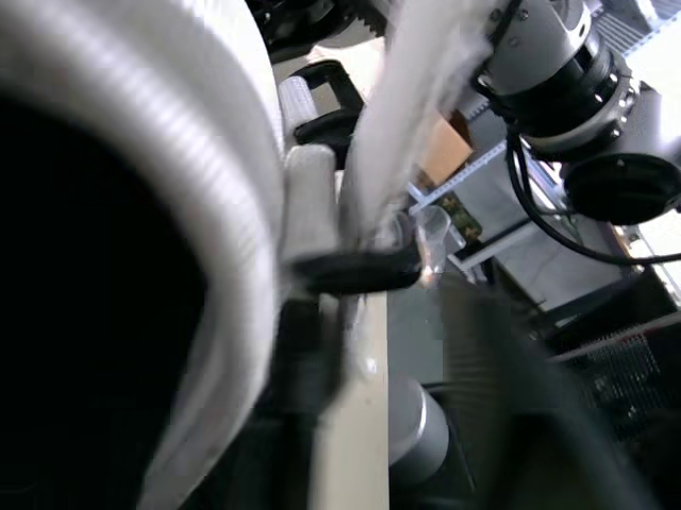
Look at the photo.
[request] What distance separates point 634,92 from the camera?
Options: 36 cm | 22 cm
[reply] 22 cm
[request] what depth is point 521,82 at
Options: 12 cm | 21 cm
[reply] 21 cm
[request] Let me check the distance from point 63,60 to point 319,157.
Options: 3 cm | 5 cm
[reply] 5 cm
